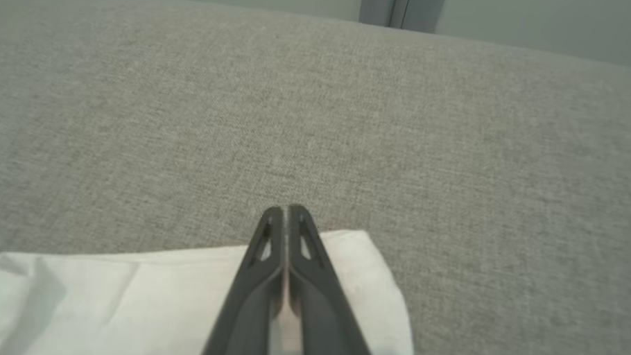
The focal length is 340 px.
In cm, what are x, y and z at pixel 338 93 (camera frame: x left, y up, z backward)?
(-1.0, 4.0, -16.6)

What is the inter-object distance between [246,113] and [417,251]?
0.300ft

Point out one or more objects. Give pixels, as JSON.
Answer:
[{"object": "white sleeve", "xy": [107, 328]}]

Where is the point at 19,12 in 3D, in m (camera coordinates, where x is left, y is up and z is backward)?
(0.186, 0.105, -0.192)

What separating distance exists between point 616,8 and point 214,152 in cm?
52.0

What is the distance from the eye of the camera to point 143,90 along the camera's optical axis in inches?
6.20

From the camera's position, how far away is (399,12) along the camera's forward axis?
0.488 metres

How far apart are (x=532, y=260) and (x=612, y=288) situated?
2.7 cm

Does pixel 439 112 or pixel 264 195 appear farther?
pixel 439 112

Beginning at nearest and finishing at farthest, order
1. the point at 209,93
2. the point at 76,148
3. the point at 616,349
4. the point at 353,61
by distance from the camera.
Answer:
the point at 616,349 < the point at 76,148 < the point at 209,93 < the point at 353,61

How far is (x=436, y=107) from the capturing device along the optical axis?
166 mm

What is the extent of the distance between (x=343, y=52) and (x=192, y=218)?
0.119 metres

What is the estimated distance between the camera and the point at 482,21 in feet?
1.569

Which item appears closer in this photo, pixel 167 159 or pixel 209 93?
pixel 167 159

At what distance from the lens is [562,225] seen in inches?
5.33

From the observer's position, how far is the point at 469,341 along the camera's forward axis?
109mm

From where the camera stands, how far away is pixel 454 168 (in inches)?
5.75

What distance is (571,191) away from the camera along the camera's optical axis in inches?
5.70
